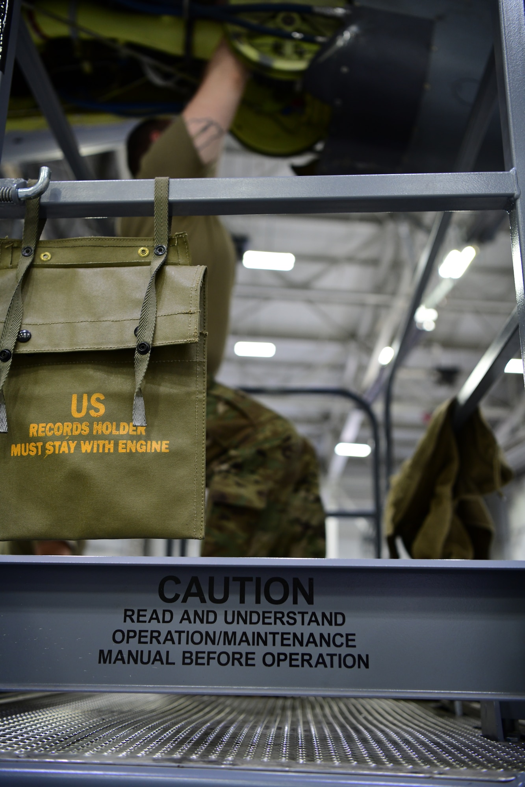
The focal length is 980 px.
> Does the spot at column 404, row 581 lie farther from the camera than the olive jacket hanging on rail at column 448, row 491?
Nope.
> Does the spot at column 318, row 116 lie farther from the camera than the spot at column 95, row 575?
Yep.
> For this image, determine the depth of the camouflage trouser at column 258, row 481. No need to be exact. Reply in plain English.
2.0 m.
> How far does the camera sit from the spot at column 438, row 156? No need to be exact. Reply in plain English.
It's about 2.2 m away.
